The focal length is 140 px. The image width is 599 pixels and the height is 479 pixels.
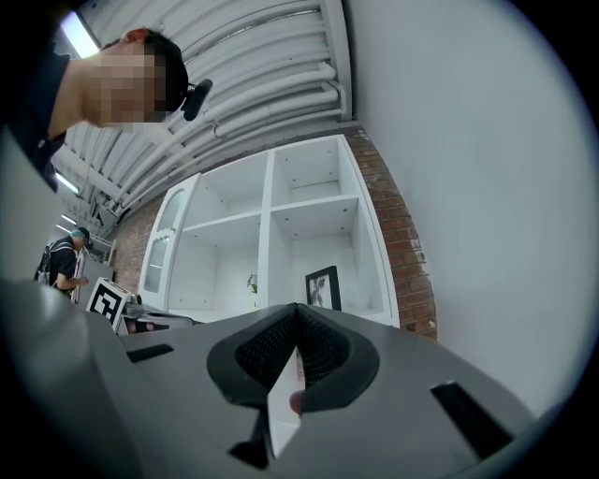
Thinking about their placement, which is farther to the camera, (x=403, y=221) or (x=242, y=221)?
(x=403, y=221)

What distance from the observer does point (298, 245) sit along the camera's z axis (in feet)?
2.014

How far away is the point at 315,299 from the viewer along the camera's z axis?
37.2 cm

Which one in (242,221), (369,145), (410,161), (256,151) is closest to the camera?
(242,221)

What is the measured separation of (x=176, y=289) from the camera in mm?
432

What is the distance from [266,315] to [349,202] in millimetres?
375

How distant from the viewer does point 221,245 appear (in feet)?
2.135

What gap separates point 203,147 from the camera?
3.407 ft

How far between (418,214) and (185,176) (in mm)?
2099

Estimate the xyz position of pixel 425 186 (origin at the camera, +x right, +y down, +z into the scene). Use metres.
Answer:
(0.528, -0.218, 0.461)

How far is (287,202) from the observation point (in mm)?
642

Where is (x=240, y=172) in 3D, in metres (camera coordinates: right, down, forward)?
(-0.290, -0.322, 0.629)

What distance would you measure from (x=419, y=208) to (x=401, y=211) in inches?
4.01

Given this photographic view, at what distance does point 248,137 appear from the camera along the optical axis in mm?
1025

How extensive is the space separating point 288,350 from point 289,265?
447 mm

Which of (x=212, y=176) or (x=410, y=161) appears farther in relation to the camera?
(x=212, y=176)

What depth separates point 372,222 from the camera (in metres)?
0.330

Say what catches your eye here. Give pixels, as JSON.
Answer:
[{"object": "person", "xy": [65, 262]}]
